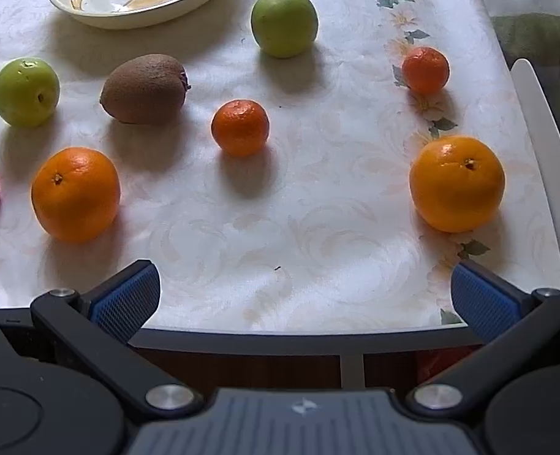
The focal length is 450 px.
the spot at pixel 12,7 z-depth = 38.4 cm
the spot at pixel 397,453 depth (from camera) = 5.0 cm
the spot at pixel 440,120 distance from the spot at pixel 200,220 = 18.2 cm
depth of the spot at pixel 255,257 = 26.6 cm
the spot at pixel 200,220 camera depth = 27.7 cm
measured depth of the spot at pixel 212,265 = 26.4 cm
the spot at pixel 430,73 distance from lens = 29.9 cm
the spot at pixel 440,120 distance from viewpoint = 30.8 cm
